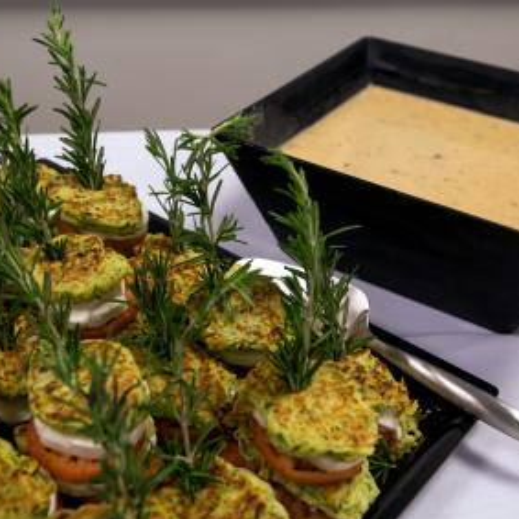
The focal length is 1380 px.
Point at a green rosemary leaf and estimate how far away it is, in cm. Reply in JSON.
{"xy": [310, 288], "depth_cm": 64.5}
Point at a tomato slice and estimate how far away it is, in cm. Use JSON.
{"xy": [296, 464], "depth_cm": 63.4}
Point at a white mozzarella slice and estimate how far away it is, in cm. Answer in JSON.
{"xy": [77, 441], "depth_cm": 61.4}
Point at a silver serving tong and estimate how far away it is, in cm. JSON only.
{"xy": [431, 375], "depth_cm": 71.8}
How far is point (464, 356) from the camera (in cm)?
80.2
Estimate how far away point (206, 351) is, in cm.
69.8
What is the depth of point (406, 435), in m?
0.689
